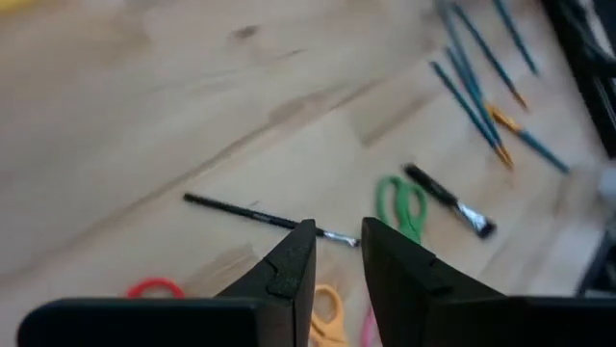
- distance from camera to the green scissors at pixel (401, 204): 28.0 cm.
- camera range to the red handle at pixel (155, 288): 18.5 cm.
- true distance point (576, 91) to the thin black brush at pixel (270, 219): 54.0 cm.
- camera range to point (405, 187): 28.6 cm.
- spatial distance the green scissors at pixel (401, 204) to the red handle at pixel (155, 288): 20.3 cm.
